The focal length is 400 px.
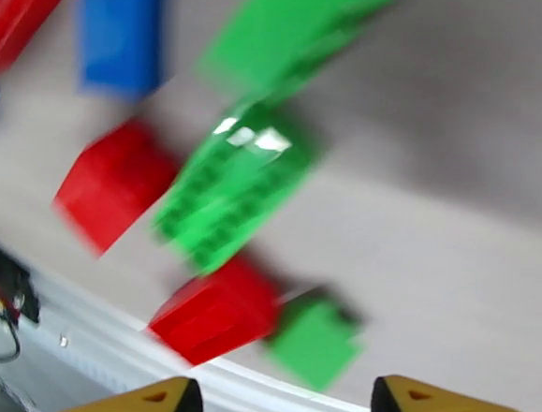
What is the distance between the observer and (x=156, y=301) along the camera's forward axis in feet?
0.667

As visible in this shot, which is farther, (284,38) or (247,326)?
(247,326)

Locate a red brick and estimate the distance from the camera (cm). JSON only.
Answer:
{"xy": [216, 309], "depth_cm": 15.5}

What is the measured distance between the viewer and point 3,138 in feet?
0.615

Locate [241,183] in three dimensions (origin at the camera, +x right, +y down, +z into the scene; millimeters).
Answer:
(-9, -7, 120)

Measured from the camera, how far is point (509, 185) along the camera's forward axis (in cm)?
11.0

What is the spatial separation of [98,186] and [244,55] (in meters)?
0.071

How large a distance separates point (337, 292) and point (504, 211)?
74 mm

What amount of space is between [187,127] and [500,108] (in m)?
0.107

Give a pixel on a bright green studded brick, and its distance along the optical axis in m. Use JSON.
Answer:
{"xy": [235, 183], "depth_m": 0.121}

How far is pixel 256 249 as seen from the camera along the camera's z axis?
0.522 ft

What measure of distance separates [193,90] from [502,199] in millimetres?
112

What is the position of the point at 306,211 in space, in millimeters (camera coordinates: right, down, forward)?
(13, 2, 142)

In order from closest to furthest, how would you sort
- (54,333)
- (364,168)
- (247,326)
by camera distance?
(364,168) < (247,326) < (54,333)

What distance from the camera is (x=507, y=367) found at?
148 mm

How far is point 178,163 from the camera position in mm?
148

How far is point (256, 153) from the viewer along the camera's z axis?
11.4cm

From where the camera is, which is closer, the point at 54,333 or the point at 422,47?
the point at 422,47

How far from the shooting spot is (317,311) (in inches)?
5.75
